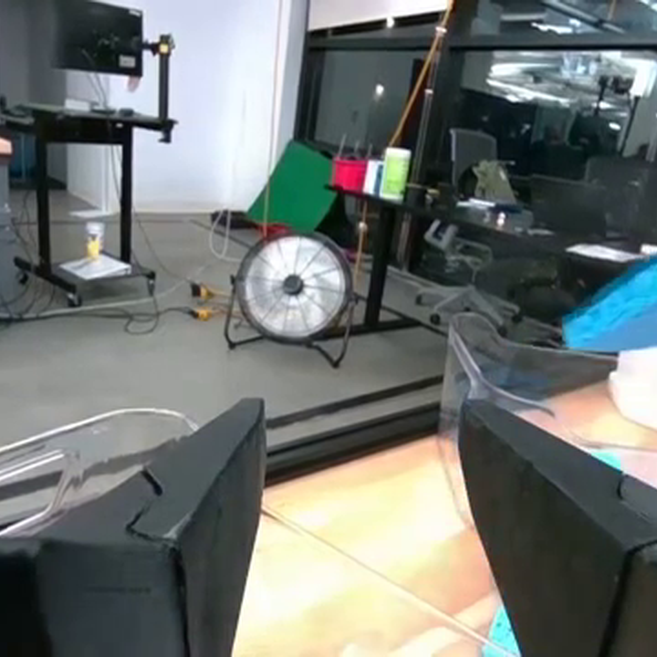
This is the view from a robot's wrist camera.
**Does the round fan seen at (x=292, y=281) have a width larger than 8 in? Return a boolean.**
true

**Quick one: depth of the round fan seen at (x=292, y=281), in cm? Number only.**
240.4

